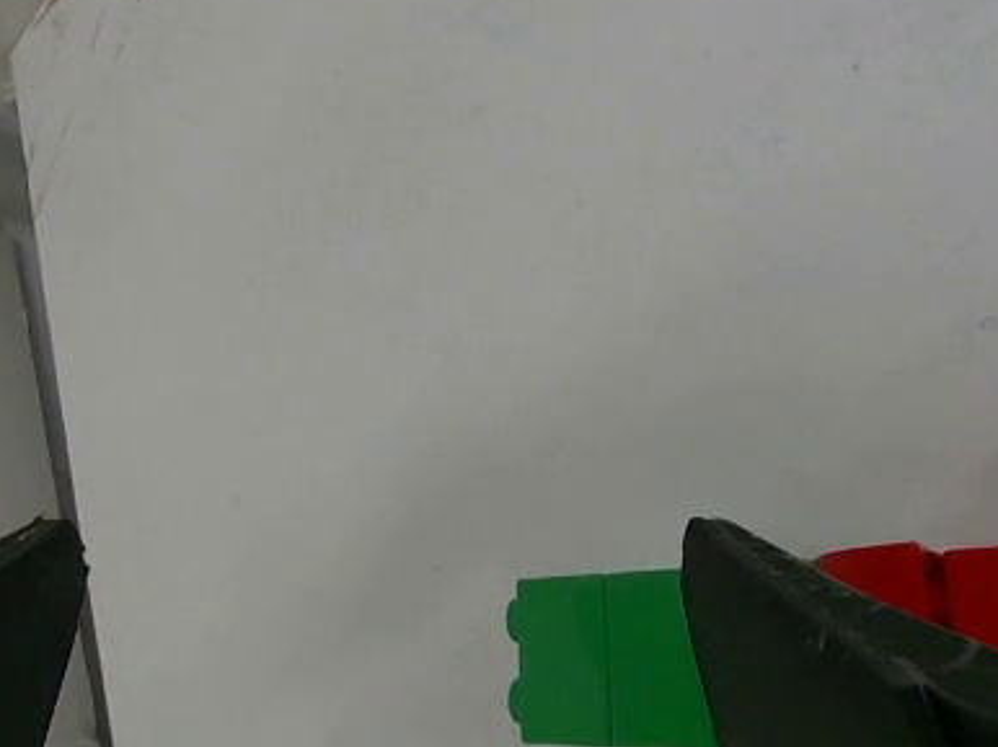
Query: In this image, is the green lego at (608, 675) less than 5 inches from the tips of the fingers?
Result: yes
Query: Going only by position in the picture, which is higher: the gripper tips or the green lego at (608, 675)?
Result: the gripper tips
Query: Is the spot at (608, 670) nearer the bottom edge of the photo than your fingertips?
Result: yes
